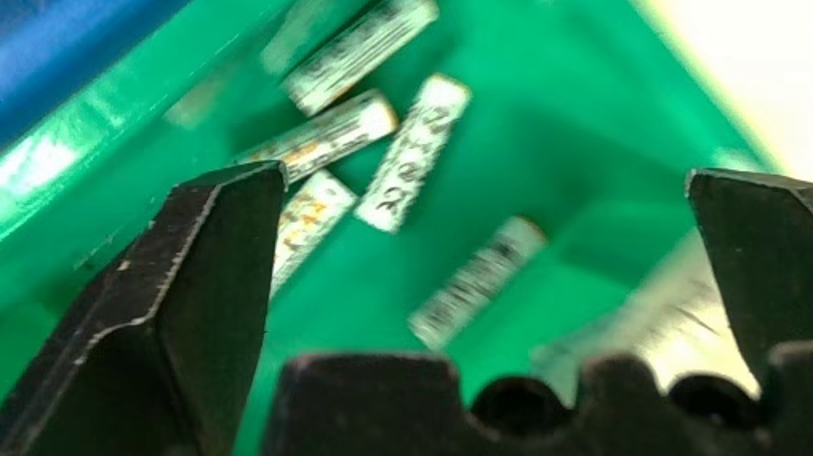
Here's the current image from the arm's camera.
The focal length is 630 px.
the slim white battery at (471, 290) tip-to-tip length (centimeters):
5
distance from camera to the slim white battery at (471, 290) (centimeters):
19
